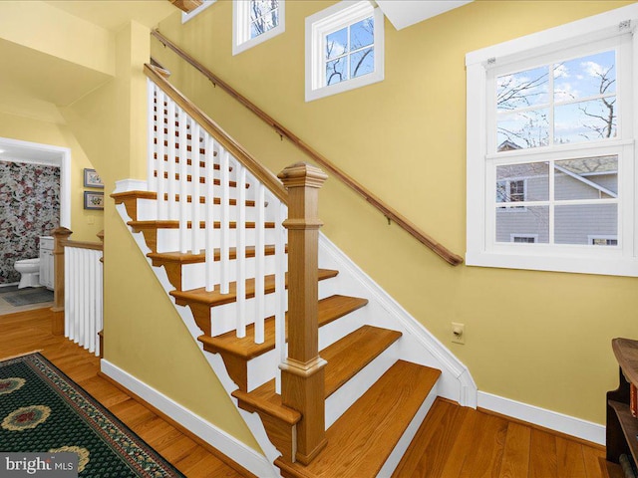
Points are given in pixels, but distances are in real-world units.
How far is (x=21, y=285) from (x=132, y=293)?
504 centimetres

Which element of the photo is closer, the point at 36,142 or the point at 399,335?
the point at 399,335

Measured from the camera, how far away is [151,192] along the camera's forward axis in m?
2.06

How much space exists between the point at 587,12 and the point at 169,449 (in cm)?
308

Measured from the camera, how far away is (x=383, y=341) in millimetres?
2021

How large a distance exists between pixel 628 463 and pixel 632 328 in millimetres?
605

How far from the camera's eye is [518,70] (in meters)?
1.85

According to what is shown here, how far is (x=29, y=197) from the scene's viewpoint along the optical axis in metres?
5.81

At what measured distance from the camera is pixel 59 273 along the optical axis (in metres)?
3.19

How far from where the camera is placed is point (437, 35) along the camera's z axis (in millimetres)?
2043

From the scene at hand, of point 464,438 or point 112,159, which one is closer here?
point 464,438

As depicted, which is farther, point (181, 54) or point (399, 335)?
point (181, 54)

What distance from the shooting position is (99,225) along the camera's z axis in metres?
5.05

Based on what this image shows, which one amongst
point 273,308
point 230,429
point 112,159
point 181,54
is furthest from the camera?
point 181,54

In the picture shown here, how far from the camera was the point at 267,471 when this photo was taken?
1413mm

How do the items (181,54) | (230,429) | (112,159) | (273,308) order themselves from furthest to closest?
(181,54) > (112,159) > (273,308) > (230,429)

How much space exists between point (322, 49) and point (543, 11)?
1554mm

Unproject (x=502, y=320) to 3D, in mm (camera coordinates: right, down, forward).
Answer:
(1079, 477, 1876)

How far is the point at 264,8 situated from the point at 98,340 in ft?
11.2

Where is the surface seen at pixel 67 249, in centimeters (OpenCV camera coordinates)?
(-240, 10, 305)

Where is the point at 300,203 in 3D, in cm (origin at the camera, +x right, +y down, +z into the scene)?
(-7, -14, 122)

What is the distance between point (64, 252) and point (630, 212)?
4387 millimetres

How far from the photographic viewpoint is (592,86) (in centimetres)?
171
